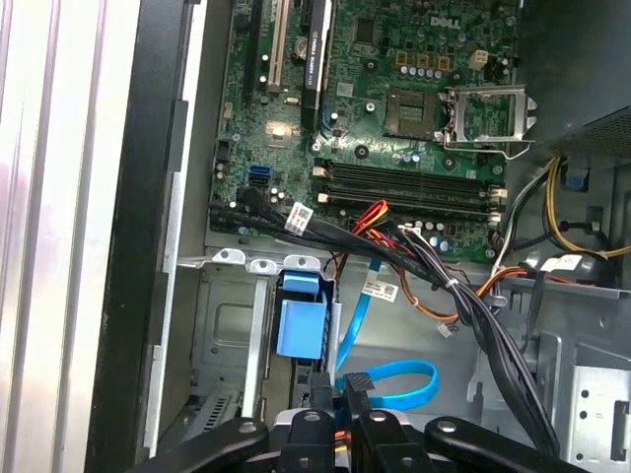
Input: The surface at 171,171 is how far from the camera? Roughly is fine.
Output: 171 mm
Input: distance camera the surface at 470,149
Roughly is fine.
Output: 332 mm
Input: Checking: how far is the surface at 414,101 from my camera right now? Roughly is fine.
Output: 330 mm
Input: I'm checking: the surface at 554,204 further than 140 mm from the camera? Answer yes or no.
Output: yes
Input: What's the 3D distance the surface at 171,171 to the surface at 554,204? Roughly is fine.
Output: 328 mm
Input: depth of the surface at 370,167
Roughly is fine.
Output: 320 mm
